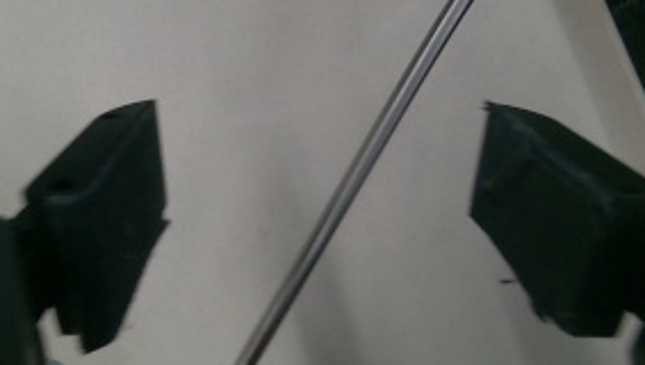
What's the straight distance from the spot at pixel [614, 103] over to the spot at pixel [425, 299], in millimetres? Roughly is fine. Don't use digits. ninety-five millimetres
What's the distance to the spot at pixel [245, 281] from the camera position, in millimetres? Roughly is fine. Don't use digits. one hundred seventy millimetres
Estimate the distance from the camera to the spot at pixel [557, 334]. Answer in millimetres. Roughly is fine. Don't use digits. one hundred sixty-five millimetres
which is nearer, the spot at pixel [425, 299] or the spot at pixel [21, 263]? the spot at pixel [21, 263]
